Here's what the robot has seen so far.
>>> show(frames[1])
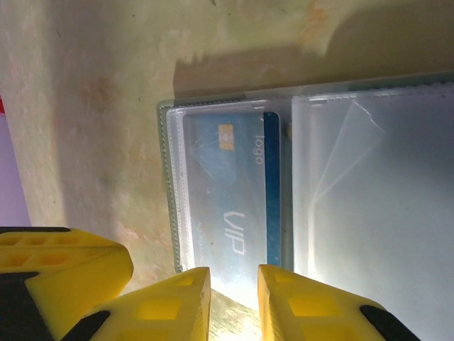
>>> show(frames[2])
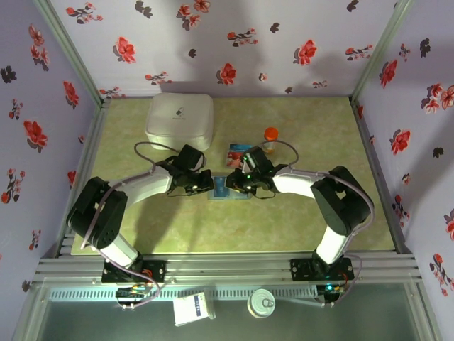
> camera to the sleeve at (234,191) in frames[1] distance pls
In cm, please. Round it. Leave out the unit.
12
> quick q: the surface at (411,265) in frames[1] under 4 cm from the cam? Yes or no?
No
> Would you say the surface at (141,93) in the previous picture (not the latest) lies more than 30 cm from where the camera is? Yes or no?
No
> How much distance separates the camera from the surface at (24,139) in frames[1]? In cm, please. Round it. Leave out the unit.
40
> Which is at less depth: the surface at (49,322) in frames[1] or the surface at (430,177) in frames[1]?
surface at (430,177) in frames[1]
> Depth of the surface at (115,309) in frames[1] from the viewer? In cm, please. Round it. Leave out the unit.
6
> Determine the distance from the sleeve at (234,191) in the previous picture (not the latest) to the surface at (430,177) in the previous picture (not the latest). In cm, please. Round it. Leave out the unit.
7
